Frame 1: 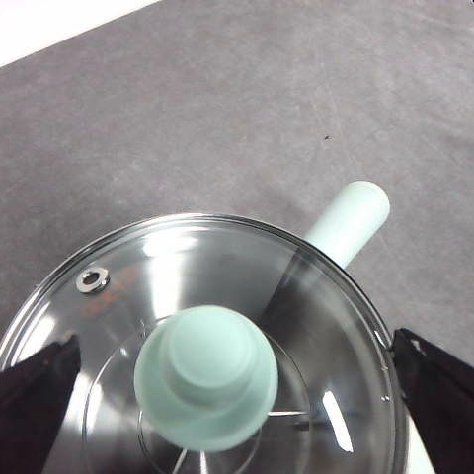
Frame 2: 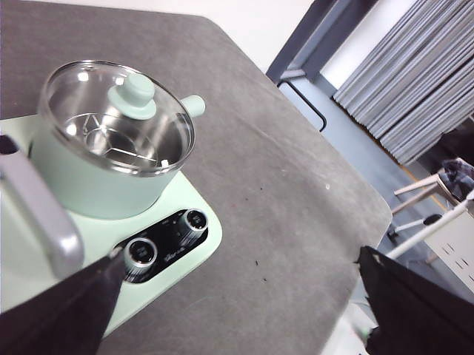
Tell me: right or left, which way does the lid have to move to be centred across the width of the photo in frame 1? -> Left
